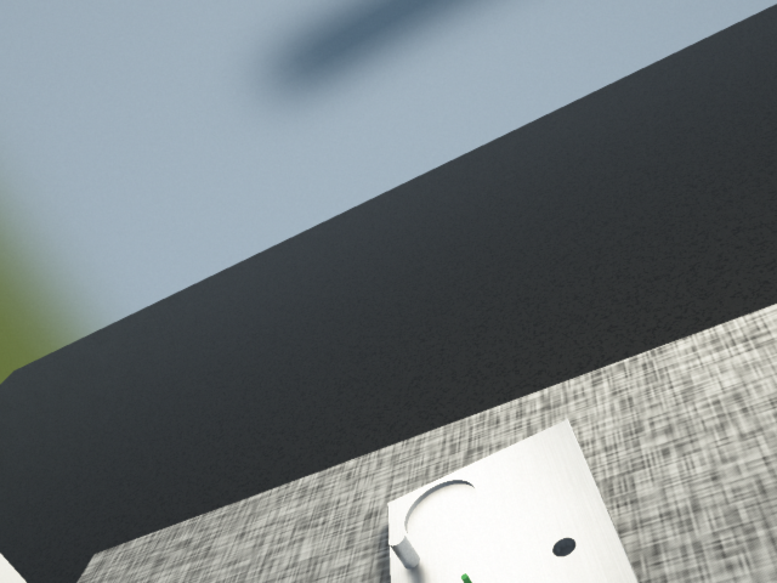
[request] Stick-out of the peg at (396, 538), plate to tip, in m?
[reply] 0.020 m
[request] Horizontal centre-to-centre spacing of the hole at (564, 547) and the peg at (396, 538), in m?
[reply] 0.100 m
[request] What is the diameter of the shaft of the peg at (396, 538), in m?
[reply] 0.011 m
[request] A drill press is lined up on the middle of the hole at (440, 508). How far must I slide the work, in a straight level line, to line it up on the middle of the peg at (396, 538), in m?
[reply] 0.044 m
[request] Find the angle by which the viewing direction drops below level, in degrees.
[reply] 20°
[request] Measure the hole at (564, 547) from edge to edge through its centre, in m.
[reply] 0.014 m
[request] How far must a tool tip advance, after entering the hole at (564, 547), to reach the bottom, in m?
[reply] 0.006 m
